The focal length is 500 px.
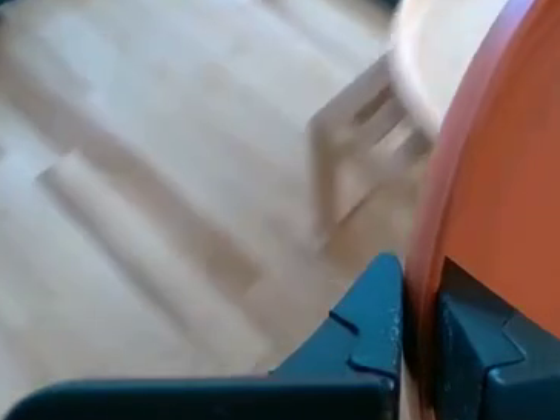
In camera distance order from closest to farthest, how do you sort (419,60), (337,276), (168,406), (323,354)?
1. (168,406)
2. (323,354)
3. (419,60)
4. (337,276)

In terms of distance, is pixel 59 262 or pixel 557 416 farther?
pixel 59 262

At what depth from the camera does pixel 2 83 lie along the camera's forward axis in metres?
0.578

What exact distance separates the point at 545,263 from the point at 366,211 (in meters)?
0.345

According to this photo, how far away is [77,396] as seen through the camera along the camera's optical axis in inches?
1.48

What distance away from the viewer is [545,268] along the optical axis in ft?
0.420

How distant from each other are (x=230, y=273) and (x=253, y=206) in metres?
0.067

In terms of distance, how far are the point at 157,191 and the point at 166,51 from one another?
0.176m

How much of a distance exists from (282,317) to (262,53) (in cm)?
29.7

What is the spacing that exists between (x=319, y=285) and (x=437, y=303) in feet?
1.223

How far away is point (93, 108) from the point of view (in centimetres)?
55.3

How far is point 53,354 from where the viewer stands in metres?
0.450

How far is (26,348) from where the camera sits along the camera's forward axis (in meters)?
0.455

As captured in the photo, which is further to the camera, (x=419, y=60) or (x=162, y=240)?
(x=162, y=240)

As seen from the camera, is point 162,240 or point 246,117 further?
point 246,117

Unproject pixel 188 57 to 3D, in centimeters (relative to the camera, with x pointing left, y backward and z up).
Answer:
(9.8, -57.1, 17.0)

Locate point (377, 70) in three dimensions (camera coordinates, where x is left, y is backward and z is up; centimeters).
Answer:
(-6.8, -33.4, 9.6)

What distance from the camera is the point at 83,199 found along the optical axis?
509 mm

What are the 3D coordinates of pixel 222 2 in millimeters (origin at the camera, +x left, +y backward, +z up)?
(66, -602, 248)

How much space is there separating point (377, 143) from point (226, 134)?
9.64 inches

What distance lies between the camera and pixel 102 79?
0.569 meters

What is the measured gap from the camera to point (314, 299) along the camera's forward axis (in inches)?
17.50

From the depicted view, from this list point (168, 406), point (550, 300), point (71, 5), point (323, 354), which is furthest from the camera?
point (71, 5)
